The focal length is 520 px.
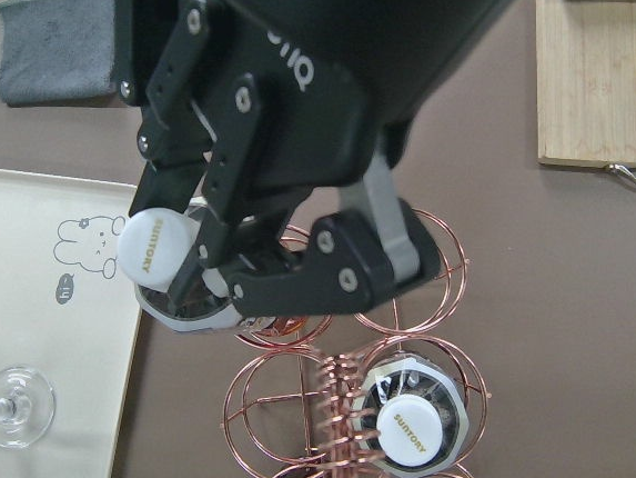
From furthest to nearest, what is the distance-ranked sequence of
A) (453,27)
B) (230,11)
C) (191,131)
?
(191,131), (230,11), (453,27)

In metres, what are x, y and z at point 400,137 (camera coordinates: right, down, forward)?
(0.020, -0.025, 0.127)

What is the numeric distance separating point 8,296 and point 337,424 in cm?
34.0

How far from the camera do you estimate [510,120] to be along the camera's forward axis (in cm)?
50.0

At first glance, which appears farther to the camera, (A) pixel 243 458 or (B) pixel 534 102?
(B) pixel 534 102

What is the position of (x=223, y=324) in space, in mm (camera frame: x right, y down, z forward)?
(-39, 36, 215)

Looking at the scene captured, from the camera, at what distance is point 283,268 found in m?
0.156

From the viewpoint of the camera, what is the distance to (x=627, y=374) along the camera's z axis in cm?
44.8

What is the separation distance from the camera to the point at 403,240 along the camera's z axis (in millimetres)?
130

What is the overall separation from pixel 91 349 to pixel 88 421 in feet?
0.205

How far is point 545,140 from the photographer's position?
0.485 meters

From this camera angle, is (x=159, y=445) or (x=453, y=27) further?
(x=159, y=445)

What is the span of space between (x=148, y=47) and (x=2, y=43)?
46.7 cm

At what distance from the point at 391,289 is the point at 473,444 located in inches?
14.11

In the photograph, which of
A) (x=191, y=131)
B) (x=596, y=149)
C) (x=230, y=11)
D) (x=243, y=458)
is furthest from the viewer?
(x=596, y=149)

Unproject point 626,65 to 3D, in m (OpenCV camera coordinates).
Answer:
(0.296, -0.167, 0.499)

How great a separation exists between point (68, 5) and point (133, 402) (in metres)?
0.400

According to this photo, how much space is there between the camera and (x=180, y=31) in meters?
0.134

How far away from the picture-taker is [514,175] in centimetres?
48.8

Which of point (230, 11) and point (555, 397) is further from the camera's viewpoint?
point (555, 397)

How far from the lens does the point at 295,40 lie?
10.4cm

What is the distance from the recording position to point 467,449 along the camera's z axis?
43.1 centimetres

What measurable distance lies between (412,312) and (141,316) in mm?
246
